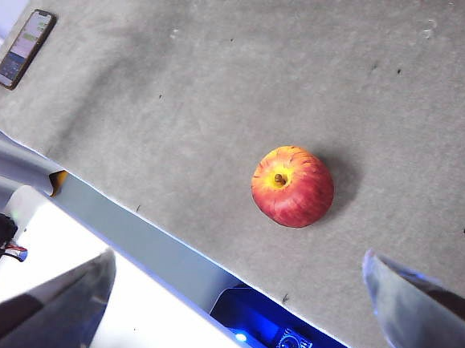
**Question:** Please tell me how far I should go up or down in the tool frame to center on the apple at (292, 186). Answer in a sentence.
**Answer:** The gripper's vertical error to the apple at (292, 186), expressed in its own frame, is 3.2 cm down.

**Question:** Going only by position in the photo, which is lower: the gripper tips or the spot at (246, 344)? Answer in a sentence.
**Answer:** In the photo, the spot at (246, 344) appears lower than the gripper tips.

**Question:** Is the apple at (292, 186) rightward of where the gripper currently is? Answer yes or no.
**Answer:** Yes

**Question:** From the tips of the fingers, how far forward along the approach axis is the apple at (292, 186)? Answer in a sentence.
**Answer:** The approach depth from the fingertips to the apple at (292, 186) is about 16.6 cm.

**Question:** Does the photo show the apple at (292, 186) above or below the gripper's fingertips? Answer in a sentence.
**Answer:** The apple at (292, 186) appears above the gripper's fingertips in the photo.

